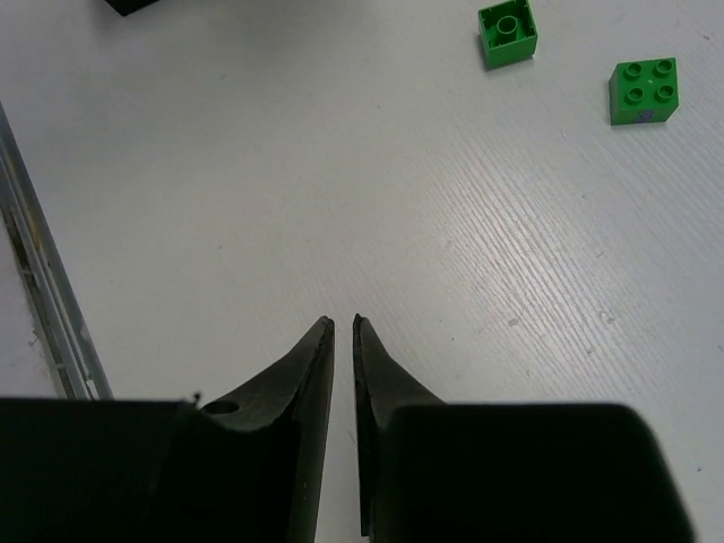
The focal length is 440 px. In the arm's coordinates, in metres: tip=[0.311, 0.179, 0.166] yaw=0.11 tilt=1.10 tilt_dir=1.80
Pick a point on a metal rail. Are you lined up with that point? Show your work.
Metal rail: pixel (46, 294)
Spot straight below the gripper: (404, 347)
Gap right in the picture ≈ -0.315 m
Gap up in the picture ≈ 0.045 m
Picture right, in the arm's axes = (cos(yaw), sin(yaw)) = (cos(0.11), sin(0.11)) = (0.994, 0.110)
Picture up, in the arm's axes = (-sin(yaw), cos(yaw)) = (-0.110, 0.994)
Move = gap right × picture right + gap up × picture up = -0.315 × (0.994, 0.110) + 0.045 × (-0.110, 0.994) = (-0.318, 0.010) m
Goal = tip + move = (0.311, 0.179) + (-0.318, 0.010) = (-0.007, 0.189) m
Distance to move = √((-0.318)² + 0.010²) = 0.318 m
Lined up (within 0.02 m)? 0.318 ≥ 0.02, so no
